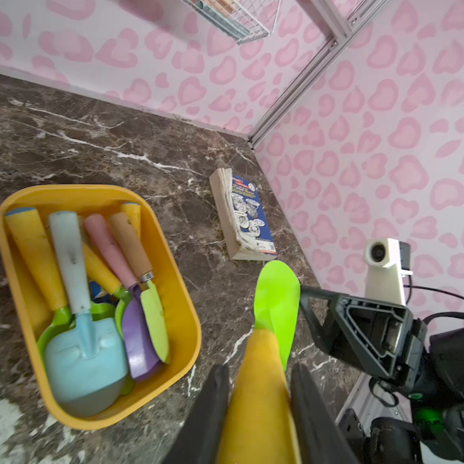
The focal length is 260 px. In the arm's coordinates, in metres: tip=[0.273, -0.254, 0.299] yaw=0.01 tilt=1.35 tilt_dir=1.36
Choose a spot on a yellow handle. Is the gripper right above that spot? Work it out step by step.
Yellow handle: at (259, 432)
Spot straight below the gripper: (43, 459)
Offset right in the picture ≈ -0.019 m (measured parallel to the ground, though from here the point appears right of the landing spot)
Offset up in the picture ≈ -0.020 m (measured parallel to the ground, though from here the point appears above the landing spot)
Picture right, in the arm's axes = (cos(yaw), sin(yaw)) = (cos(0.01), sin(0.01)) = (1.000, 0.010)
Picture up, in the arm's axes = (-sin(yaw), cos(yaw)) = (-0.010, 1.000)
Move = offset right × picture right + offset up × picture up = -0.019 × (1.000, 0.010) + (-0.020) × (-0.010, 1.000) = (-0.019, -0.020) m
New position = tip + move = (0.273, -0.254) + (-0.019, -0.020) = (0.254, -0.274) m
Length of the move = √((-0.019)² + (-0.020)²) = 0.028 m
Lined up (within 0.02 m)? 0.028 ≥ 0.02, so no
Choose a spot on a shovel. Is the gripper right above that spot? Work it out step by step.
Shovel: at (143, 358)
Spot straight below the gripper: (43, 459)
Offset right in the picture ≈ 0.046 m
Offset up in the picture ≈ 0.084 m
Picture right, in the arm's axes = (cos(yaw), sin(yaw)) = (cos(0.01), sin(0.01)) = (1.000, 0.010)
Picture up, in the arm's axes = (-sin(yaw), cos(yaw)) = (-0.010, 1.000)
Move = offset right × picture right + offset up × picture up = 0.046 × (1.000, 0.010) + 0.084 × (-0.010, 1.000) = (0.045, 0.084) m
New position = tip + move = (0.273, -0.254) + (0.045, 0.084) = (0.318, -0.170) m
Length of the move = √(0.045² + 0.084²) = 0.095 m
Lined up (within 0.02 m)? 0.095 ≥ 0.02, so no
